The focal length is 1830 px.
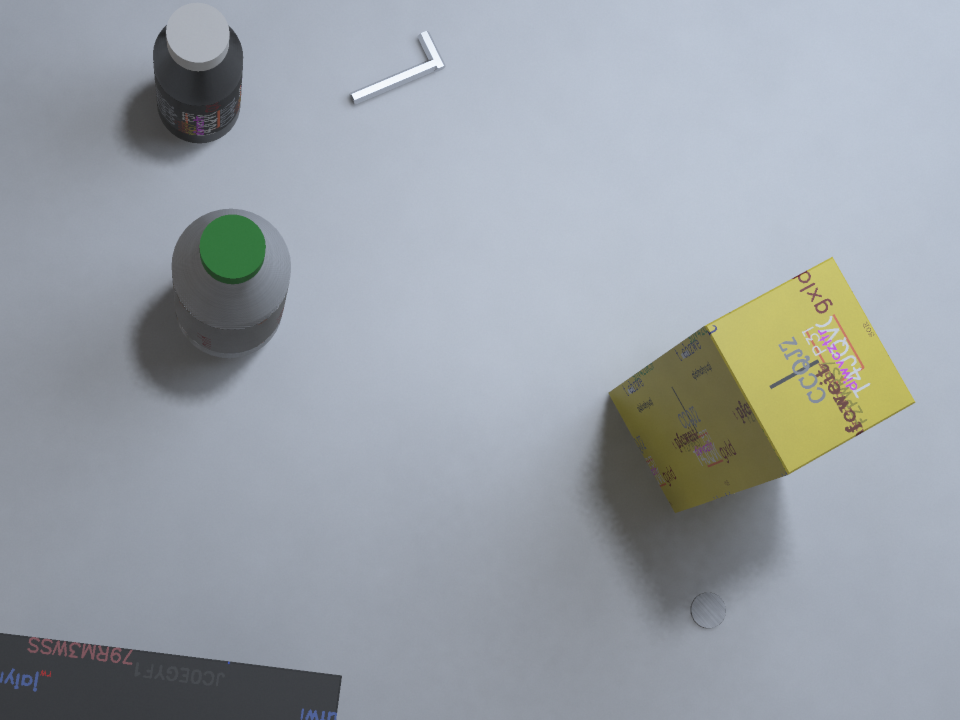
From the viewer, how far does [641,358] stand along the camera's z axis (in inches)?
39.25

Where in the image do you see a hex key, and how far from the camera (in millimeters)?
(405, 74), 998 millimeters

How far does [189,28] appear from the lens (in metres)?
0.875

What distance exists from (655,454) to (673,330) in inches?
3.05

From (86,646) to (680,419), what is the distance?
31.4cm

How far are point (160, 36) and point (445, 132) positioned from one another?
6.88 inches

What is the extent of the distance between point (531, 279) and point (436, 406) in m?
0.088

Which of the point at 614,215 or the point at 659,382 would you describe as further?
the point at 614,215

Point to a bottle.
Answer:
[230,282]

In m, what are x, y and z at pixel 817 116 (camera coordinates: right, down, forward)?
(0.191, -0.138, 1.036)

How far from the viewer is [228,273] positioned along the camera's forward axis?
0.832m

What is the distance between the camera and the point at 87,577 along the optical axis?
93.5 centimetres

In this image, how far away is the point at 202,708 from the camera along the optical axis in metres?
0.737

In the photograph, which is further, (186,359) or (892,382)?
(186,359)

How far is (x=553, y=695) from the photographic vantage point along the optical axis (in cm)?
95.9

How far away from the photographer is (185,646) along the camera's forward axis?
0.936 metres

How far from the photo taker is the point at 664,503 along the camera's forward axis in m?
0.985

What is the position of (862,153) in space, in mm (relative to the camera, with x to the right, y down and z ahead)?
(217, -117, 1036)

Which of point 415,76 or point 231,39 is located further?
point 415,76
